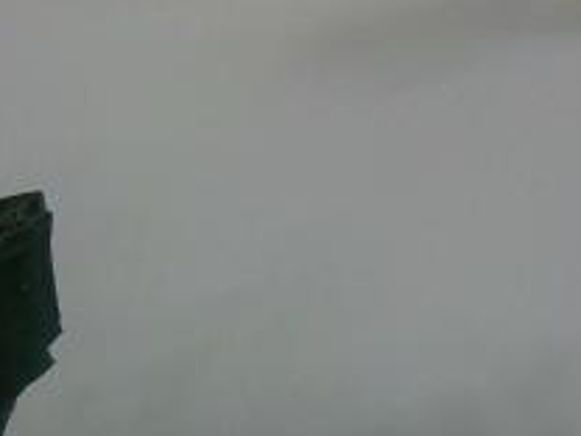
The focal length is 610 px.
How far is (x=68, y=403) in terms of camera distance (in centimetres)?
16.8

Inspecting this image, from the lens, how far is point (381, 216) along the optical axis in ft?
0.718

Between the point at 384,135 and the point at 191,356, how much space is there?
0.126m

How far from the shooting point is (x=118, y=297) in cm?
19.5

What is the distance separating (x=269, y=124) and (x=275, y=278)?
0.283 ft

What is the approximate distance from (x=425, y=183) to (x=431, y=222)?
22 mm

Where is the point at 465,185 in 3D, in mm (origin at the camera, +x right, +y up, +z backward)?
(66, 12, -230)

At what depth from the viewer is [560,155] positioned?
0.243 meters

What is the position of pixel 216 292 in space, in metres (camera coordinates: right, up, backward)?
(-0.024, -0.024, -0.196)

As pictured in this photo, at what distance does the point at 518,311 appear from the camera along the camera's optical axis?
0.614ft

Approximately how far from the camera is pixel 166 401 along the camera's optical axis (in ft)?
0.552

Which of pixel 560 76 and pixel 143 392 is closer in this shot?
pixel 143 392

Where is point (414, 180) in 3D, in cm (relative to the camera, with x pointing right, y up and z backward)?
(4.8, 1.5, -23.3)

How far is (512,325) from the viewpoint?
18.4cm

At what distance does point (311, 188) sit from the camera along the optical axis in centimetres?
23.0

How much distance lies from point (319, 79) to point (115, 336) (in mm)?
159

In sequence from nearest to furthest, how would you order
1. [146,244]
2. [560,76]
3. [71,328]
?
[71,328] → [146,244] → [560,76]

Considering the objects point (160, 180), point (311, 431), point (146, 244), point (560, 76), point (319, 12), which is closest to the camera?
point (311, 431)

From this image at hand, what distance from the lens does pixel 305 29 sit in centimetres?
32.5

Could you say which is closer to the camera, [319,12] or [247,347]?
[247,347]

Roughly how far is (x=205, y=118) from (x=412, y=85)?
98 millimetres

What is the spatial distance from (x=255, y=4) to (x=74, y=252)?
0.666 feet
